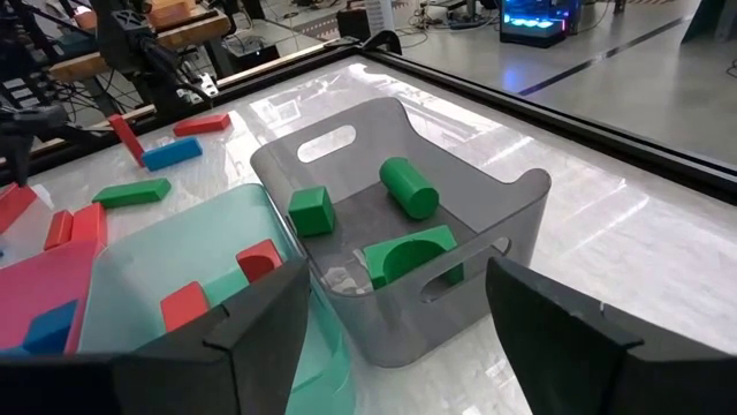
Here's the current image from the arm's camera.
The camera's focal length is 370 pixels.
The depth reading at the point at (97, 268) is 25.6 centimetres.
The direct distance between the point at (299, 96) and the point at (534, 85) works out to 196.2 centimetres.
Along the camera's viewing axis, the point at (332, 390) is 17.7 centimetres out.
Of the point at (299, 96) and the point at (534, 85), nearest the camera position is the point at (299, 96).
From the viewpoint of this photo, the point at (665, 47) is 218.5 centimetres away.
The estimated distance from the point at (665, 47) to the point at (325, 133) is 272.2 centimetres.
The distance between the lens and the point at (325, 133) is 32.4 centimetres.
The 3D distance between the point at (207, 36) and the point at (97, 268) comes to 164.5 centimetres.
